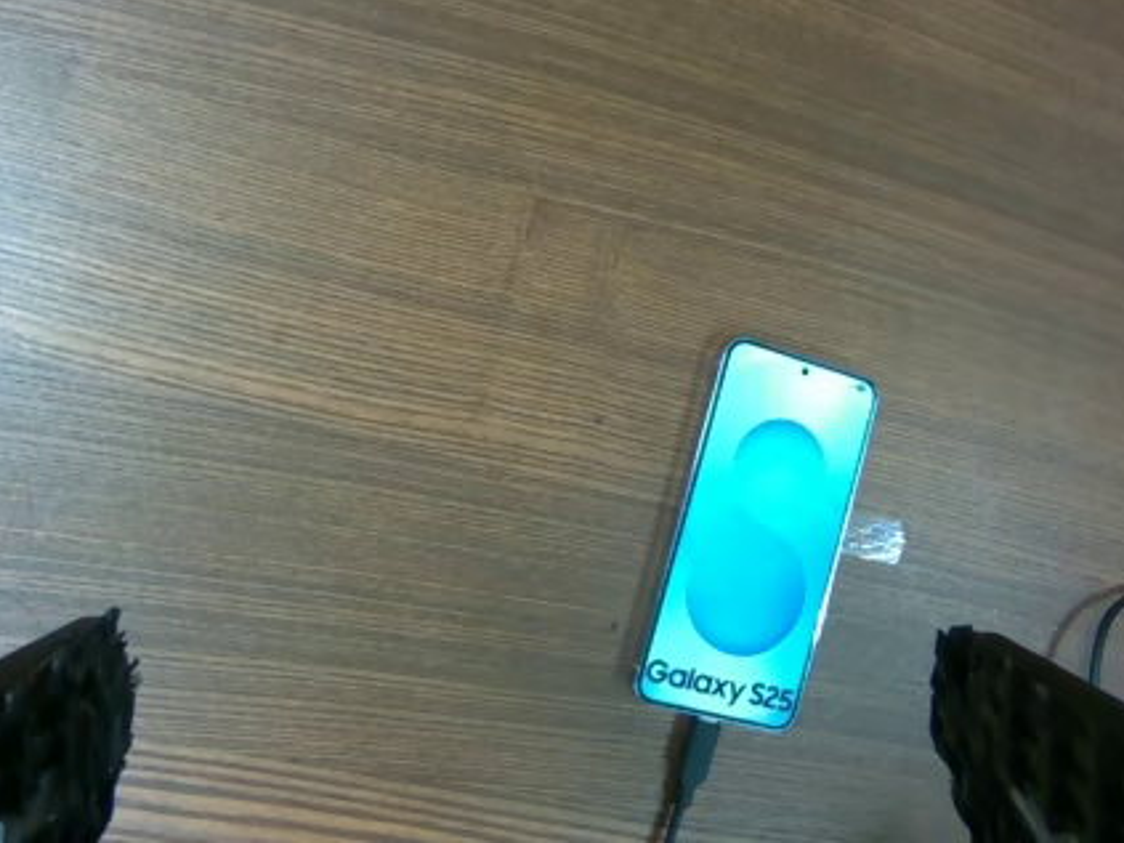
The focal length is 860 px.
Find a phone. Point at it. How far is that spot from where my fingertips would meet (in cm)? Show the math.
Where the fingertips would meet: pixel (540, 671), depth ≈ 9.5 cm
Phone: pixel (793, 408), depth ≈ 34.5 cm
Ahead = object depth − fingertip depth = 34.5 − 9.5 = 25.0 cm
Right of the fingertips ≈ 9.9 cm
Down from the fingertips ≈ -1.7 cm
Total distance = √(ahead² + right² + down²) = √(25.0² + 9.9² + (-1.7)²) = 26.9 cm
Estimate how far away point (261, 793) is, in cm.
30.2
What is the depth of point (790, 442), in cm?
34.5
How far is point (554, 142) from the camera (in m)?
0.332
